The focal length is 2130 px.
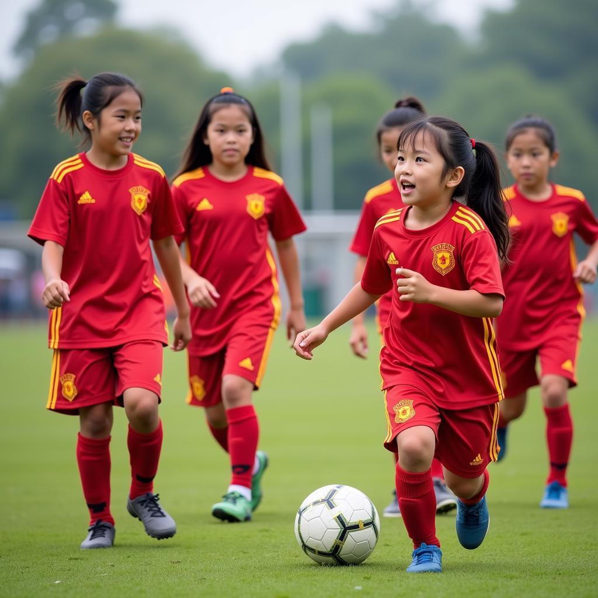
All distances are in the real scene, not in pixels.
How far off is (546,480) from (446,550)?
5116 millimetres

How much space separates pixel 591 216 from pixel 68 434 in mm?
10238

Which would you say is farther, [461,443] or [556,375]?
[556,375]

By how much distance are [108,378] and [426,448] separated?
102 inches

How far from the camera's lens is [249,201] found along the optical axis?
1387 cm

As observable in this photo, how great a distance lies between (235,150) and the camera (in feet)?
45.4

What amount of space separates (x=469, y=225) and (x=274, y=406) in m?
19.2

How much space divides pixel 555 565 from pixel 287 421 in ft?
51.3

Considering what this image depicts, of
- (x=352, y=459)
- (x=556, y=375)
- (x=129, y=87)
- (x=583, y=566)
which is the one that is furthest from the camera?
(x=352, y=459)

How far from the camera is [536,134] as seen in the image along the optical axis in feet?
47.4

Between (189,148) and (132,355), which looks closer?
(132,355)

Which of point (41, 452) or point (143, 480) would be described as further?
point (41, 452)

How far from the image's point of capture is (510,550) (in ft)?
34.4

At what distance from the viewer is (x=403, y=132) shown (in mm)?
9586

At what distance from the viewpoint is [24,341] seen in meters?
58.5

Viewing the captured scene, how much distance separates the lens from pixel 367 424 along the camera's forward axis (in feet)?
80.6

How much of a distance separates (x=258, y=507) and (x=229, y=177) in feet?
7.26

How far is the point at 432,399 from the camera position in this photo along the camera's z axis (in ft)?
30.6

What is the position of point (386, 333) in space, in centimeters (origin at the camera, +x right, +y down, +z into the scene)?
(40, 16, 978)

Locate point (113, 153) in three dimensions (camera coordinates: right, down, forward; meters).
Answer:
(-0.99, -0.77, 11.30)

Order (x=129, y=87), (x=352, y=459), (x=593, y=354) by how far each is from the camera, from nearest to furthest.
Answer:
(x=129, y=87)
(x=352, y=459)
(x=593, y=354)

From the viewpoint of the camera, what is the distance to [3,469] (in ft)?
59.4

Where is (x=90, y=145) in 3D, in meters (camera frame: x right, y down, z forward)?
(-1.15, -0.85, 11.70)
